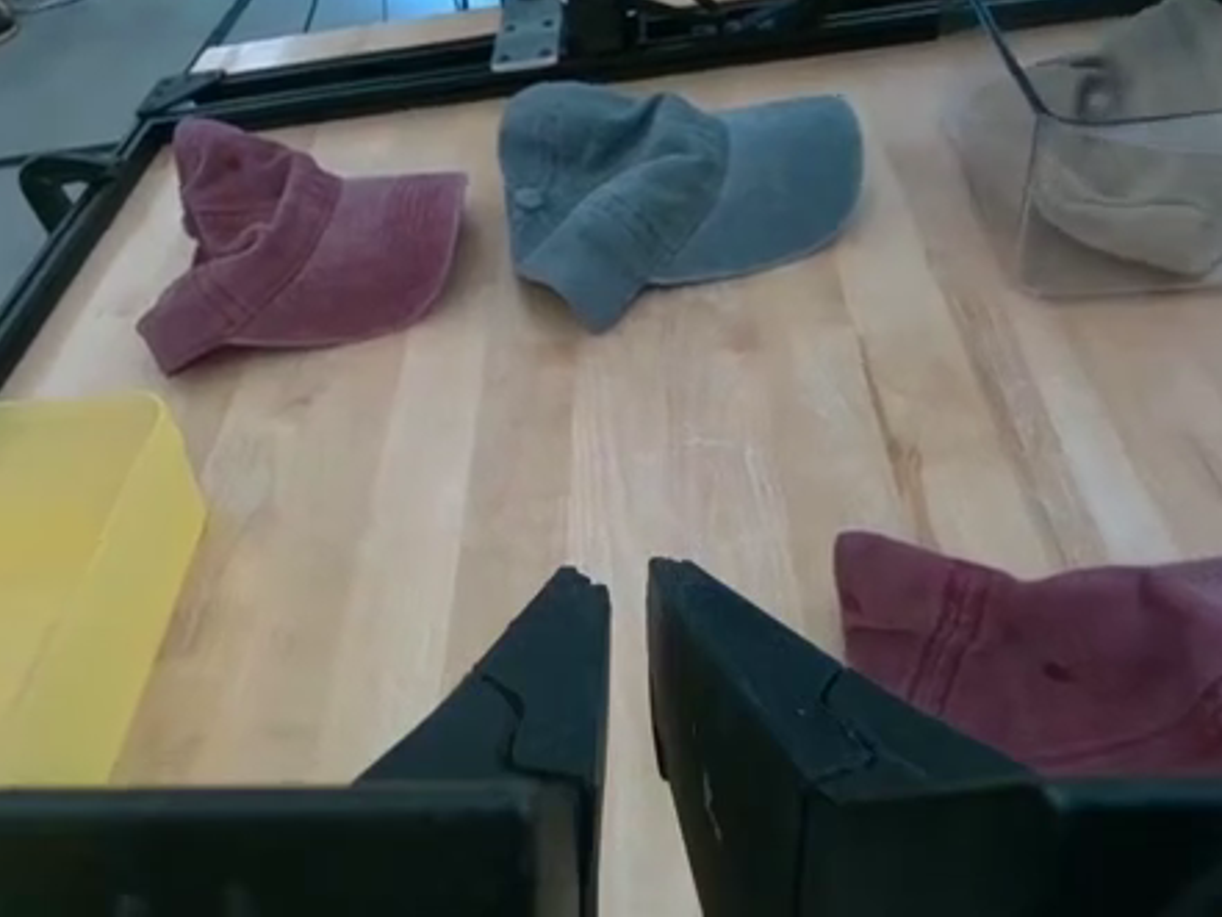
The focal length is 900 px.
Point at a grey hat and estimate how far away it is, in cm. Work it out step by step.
Position in the image: (671, 195)
Opposite edges: (508, 207), (852, 207)
Apparent size = 852 - 508 = 344 px
Real size ≈ 19.7 cm
Depth = focal length × real size / apparent size = 900 × 19.7 / 344 = 51.5 cm
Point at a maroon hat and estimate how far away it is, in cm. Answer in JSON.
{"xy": [1206, 666], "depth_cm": 24.8}
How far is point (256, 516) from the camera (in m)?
0.43
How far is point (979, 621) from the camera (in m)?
0.29
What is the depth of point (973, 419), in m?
0.40
